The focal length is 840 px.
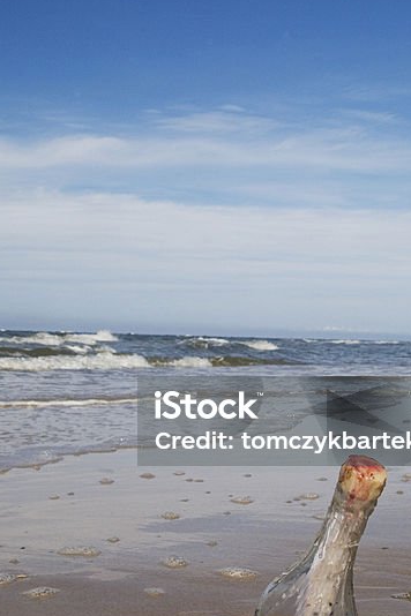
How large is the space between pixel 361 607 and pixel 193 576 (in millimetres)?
982

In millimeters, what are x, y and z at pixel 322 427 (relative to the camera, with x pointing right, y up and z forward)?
(1567, -1593, 11456)

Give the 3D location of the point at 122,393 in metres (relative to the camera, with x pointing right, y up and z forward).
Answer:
(-1.58, -1.65, 16.49)

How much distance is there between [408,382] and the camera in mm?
18844

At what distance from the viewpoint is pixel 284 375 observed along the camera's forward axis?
22.6 metres

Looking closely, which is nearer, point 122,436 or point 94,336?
point 122,436

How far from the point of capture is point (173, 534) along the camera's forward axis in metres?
5.43

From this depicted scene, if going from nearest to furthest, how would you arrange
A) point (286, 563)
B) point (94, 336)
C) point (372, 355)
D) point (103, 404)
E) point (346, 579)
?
point (346, 579) → point (286, 563) → point (103, 404) → point (372, 355) → point (94, 336)

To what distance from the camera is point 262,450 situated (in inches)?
366

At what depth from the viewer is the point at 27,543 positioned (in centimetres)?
519

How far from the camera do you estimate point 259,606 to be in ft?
10.0

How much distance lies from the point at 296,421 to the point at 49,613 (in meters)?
8.45

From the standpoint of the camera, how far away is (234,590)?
13.7 ft

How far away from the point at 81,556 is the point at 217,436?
19.0 ft

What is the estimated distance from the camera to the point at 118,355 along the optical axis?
29184 mm

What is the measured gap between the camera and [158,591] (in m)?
4.19

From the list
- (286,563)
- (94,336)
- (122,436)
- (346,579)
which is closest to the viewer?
(346,579)

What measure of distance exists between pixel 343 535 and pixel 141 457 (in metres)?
6.07

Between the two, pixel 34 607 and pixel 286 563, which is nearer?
pixel 34 607

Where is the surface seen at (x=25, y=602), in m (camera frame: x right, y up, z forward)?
(-0.81, -1.33, 3.99)

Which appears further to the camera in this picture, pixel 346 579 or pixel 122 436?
pixel 122 436

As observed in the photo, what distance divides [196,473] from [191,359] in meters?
23.8

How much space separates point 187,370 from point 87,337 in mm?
25813
